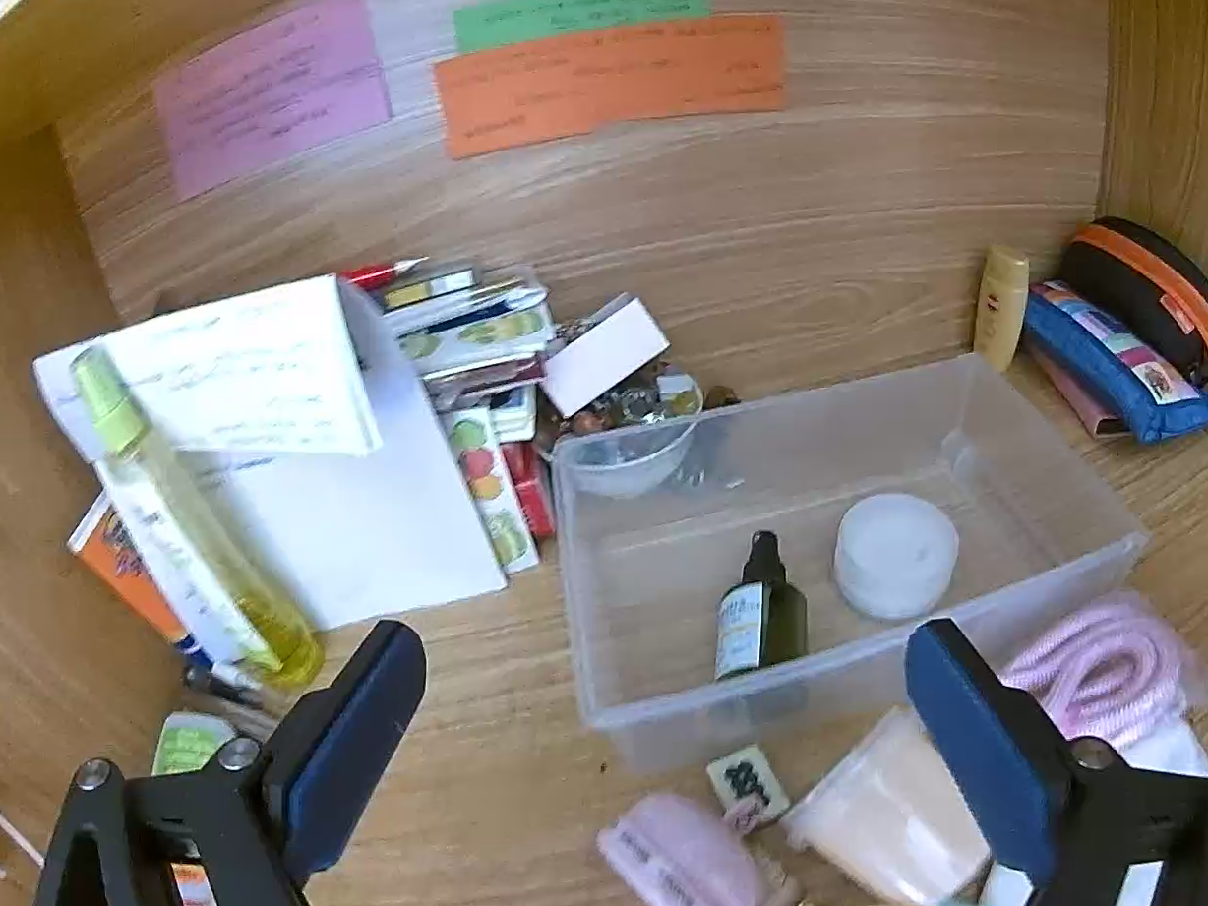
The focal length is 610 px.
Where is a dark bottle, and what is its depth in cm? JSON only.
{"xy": [762, 618], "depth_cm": 25.7}
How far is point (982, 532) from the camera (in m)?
0.325
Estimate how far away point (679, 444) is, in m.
0.331
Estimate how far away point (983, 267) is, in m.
0.440
